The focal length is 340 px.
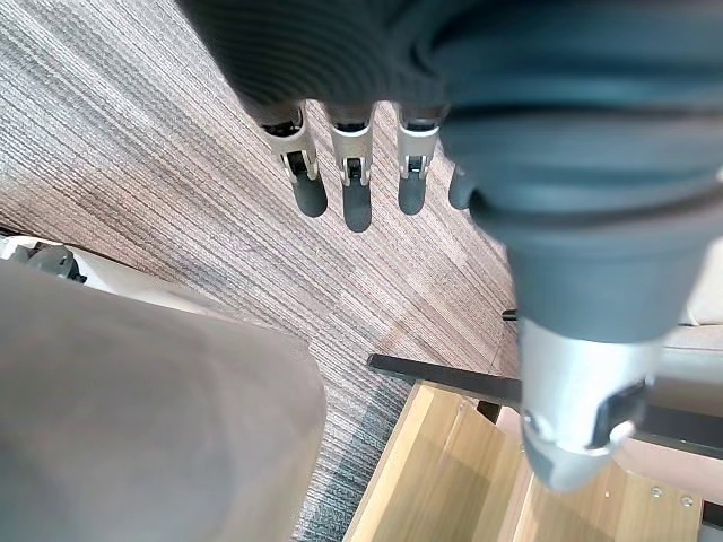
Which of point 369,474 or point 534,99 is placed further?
point 369,474

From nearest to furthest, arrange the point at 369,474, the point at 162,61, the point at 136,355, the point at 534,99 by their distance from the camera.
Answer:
the point at 534,99, the point at 136,355, the point at 162,61, the point at 369,474

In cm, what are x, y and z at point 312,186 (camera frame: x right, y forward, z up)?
(-2.6, 14.9, 4.1)

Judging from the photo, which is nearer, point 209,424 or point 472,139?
point 472,139

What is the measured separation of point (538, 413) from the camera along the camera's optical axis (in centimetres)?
6.8

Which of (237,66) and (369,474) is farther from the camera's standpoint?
(369,474)

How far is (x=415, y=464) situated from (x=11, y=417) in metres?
0.433

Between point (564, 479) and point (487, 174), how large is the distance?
6.4cm

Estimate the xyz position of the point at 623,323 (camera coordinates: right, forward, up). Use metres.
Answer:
(0.039, 0.054, -0.007)

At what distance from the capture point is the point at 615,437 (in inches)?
2.50

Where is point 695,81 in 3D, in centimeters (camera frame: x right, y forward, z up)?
(3.7, 3.9, 2.3)

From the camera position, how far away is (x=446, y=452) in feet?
1.522

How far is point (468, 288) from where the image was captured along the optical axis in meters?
0.696

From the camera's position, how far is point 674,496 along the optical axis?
1.031ft

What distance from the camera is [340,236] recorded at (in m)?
0.525

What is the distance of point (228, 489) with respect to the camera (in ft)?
0.336

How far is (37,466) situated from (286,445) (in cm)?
8.1

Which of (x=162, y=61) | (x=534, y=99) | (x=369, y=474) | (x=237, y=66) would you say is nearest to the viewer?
(x=534, y=99)

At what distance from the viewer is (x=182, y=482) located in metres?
0.091

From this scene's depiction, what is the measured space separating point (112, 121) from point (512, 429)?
667mm

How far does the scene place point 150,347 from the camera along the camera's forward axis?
4.02 inches

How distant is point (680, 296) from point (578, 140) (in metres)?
0.029

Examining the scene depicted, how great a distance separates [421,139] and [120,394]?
12.2 cm
